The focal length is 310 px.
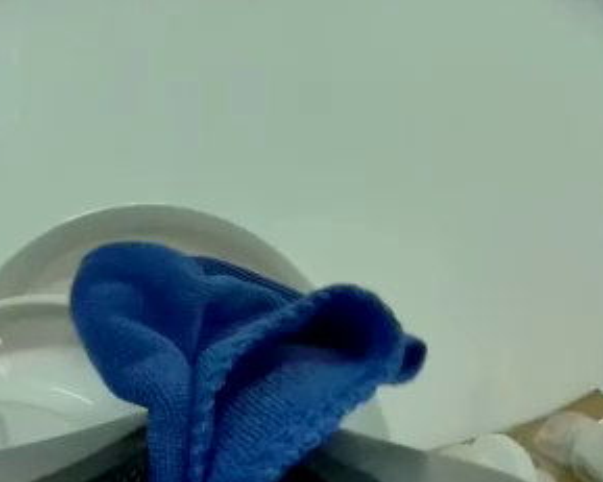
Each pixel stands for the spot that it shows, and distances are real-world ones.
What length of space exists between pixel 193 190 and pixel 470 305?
0.545 m

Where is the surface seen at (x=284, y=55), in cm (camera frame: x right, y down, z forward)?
(-1.9, -42.0, 66.9)

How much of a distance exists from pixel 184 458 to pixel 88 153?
67.0 cm

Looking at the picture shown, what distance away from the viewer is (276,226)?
0.552 meters

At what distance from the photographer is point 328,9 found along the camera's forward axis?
0.738 meters

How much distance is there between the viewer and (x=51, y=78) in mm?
587

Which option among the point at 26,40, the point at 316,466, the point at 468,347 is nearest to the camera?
the point at 316,466

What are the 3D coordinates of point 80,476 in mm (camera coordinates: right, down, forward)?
(-46, 54, 48)

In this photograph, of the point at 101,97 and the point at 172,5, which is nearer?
the point at 101,97

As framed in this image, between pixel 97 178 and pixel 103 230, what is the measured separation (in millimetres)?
405

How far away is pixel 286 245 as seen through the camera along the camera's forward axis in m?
0.545

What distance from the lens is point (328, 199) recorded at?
582 millimetres

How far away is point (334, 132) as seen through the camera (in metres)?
0.624

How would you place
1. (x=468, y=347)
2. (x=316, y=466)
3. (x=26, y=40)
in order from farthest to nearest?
(x=26, y=40) → (x=468, y=347) → (x=316, y=466)

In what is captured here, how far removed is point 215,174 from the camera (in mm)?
563

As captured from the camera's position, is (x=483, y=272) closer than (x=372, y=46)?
Yes

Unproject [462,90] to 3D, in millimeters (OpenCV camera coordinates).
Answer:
(389, -343, 711)

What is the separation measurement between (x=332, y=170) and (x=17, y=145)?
0.717 metres

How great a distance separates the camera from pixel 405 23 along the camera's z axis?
0.757m

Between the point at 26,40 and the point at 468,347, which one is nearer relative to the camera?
the point at 468,347

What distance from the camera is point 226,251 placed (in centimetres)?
22.4

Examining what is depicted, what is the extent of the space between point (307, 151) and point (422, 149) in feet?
0.775

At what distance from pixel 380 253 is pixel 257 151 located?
0.291m
